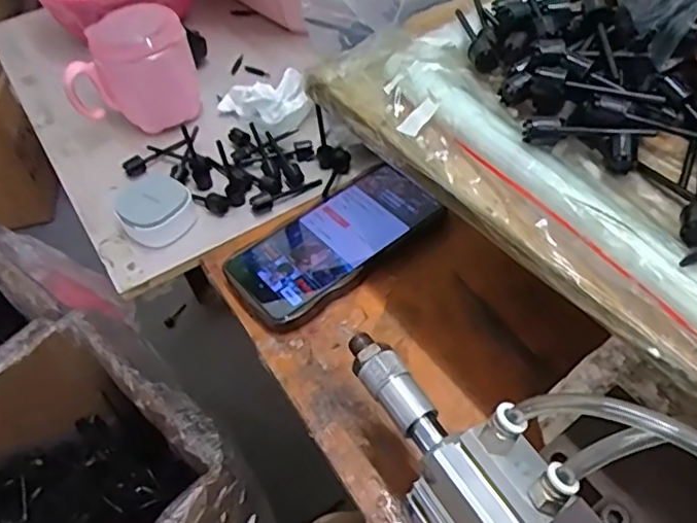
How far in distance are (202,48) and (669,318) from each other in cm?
54.9

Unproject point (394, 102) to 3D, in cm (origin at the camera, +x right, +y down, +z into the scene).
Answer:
(2.6, -9.0, 34.8)

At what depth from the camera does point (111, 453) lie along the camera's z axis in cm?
87.2

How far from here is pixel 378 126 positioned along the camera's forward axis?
0.350 m

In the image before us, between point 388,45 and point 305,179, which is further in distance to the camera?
point 305,179

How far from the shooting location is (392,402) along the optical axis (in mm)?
308

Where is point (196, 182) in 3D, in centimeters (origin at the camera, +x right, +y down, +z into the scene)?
(-13.0, -6.8, 53.4)

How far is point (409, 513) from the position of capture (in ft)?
0.918

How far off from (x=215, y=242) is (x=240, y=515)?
33.3cm

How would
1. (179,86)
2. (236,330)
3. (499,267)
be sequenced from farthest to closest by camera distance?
(236,330) → (179,86) → (499,267)

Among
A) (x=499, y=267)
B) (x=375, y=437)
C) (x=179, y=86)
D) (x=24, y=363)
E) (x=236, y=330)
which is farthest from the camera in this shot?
(x=236, y=330)

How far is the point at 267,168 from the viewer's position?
1.685 ft

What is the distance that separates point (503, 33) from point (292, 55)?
1.069 feet

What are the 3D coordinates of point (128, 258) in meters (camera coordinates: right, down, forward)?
(-0.175, -0.002, 0.499)

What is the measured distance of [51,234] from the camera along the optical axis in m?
1.540

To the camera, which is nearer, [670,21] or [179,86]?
[670,21]

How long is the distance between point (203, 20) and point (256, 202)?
0.931 feet

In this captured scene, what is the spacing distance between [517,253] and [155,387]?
0.542 m

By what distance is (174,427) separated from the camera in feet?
2.246

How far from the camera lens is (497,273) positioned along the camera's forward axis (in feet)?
1.440

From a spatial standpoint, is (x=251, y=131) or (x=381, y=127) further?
(x=251, y=131)

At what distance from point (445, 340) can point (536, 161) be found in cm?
16.3

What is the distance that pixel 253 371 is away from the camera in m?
1.372
